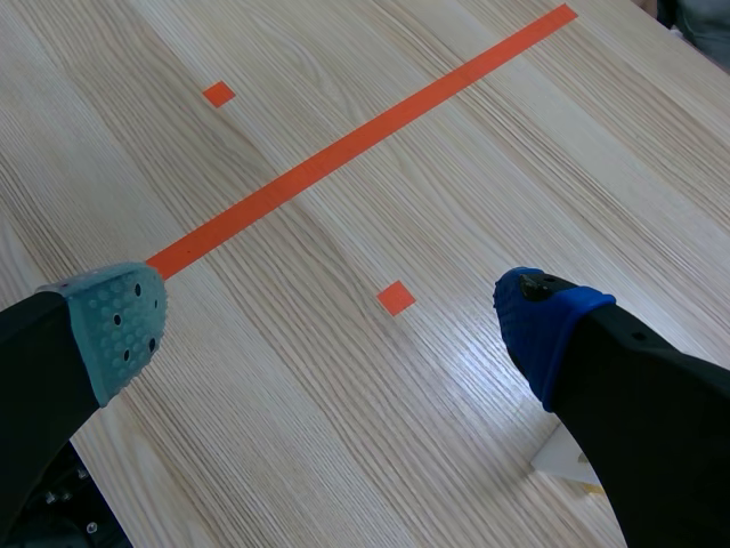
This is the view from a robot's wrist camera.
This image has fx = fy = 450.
What's the depth of point (513, 148) in this frame in centimetres?
36.3 centimeters
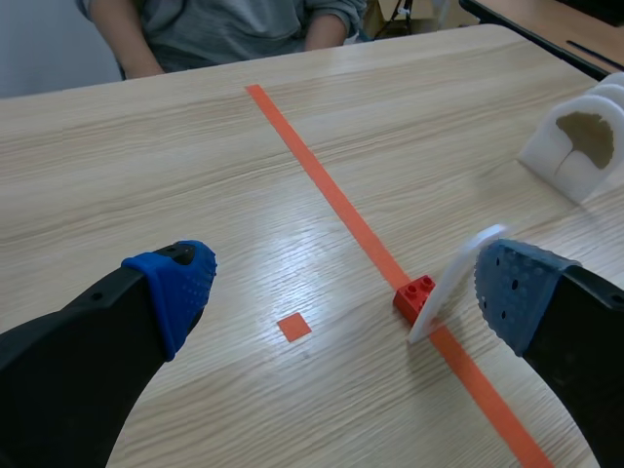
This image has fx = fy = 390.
What's the depth of point (179, 363) in this frame in centimetres?
27.0 centimeters
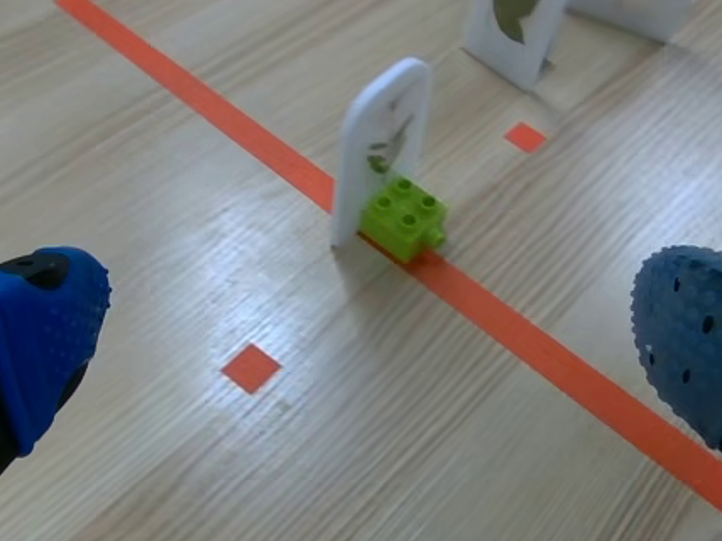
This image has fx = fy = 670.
What's the depth of point (487, 511) in this frame in centimetres?
27.3 centimeters
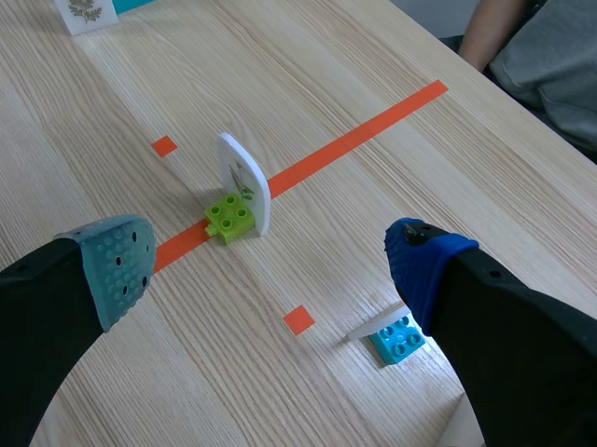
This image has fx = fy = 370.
What's the depth of point (425, 357) in this frame in centimetres?
30.8 centimeters
